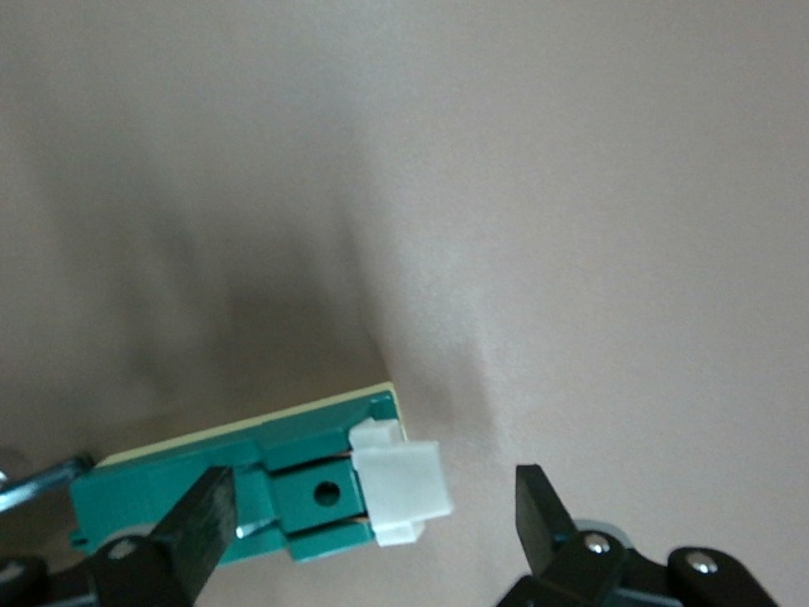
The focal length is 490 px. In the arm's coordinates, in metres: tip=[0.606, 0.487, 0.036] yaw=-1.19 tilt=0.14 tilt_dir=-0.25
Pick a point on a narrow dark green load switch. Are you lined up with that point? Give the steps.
Narrow dark green load switch: at (333, 479)
Spot straight below the gripper: (375, 483)
Offset right in the image ≈ -0.014 m
Offset up in the image ≈ 0.002 m
Image right, in the arm's axes = (cos(yaw), sin(yaw)) = (cos(-1.19), sin(-1.19)) = (0.372, -0.928)
Image up, in the arm's axes = (-sin(yaw), cos(yaw)) = (0.928, 0.372)
Move = offset right · image right + offset up · image up = -0.014 · (0.372, -0.928) + 0.002 · (0.928, 0.372) = (-0.003, 0.014) m
Goal = tip + move = (0.606, 0.487) + (-0.003, 0.014) = (0.603, 0.501) m
Distance to move = √((-0.003)² + 0.014²) = 0.014 m
Lined up (within 0.02 m)? 0.014 < 0.02, so yes
